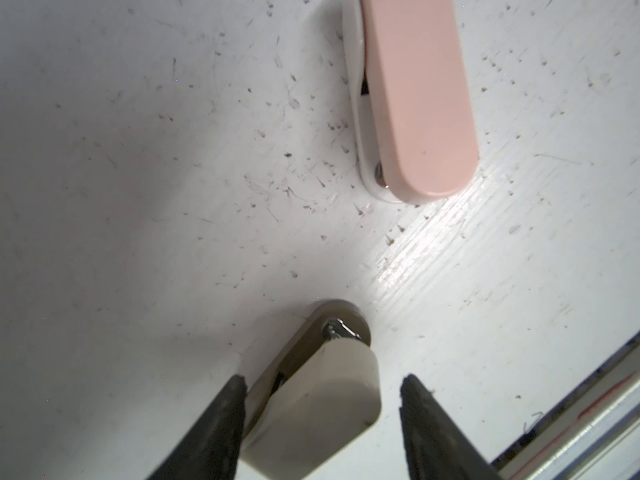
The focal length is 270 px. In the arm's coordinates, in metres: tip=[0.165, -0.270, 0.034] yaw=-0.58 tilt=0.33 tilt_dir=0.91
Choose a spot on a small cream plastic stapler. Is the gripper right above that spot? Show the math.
Small cream plastic stapler: pixel (313, 407)
Where the gripper would land: (319, 390)
Gap right in the image ≈ -0.002 m
Gap up in the image ≈ 0.002 m
Image right, in the arm's axes = (cos(yaw), sin(yaw)) = (cos(-0.58), sin(-0.58)) = (0.836, -0.548)
Image up, in the arm's axes = (-sin(yaw), cos(yaw)) = (0.548, 0.836)
Move = gap right × image right + gap up × image up = -0.002 × (0.836, -0.548) + 0.002 × (0.548, 0.836) = (-0.001, 0.003) m
New position = tip + move = (0.165, -0.270) + (-0.001, 0.003) = (0.164, -0.267) m
Length of the move = √((-0.001)² + 0.003²) = 0.003 m
Lined up (within 0.02 m)? 0.003 < 0.02, so yes
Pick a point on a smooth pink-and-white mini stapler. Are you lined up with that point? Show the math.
Smooth pink-and-white mini stapler: pixel (417, 95)
Where the gripper would land: (319, 390)
Gap right in the image ≈ 0.025 m
Gap up in the image ≈ 0.087 m
Image right, in the arm's axes = (cos(yaw), sin(yaw)) = (cos(-0.58), sin(-0.58)) = (0.836, -0.548)
Image up, in the arm's axes = (-sin(yaw), cos(yaw)) = (0.548, 0.836)
Move = gap right × image right + gap up × image up = 0.025 × (0.836, -0.548) + 0.087 × (0.548, 0.836) = (0.069, 0.059) m
New position = tip + move = (0.165, -0.270) + (0.069, 0.059) = (0.234, -0.211) m
Length of the move = √(0.069² + 0.059²) = 0.091 m
Lined up (within 0.02 m)? 0.091 ≥ 0.02, so no
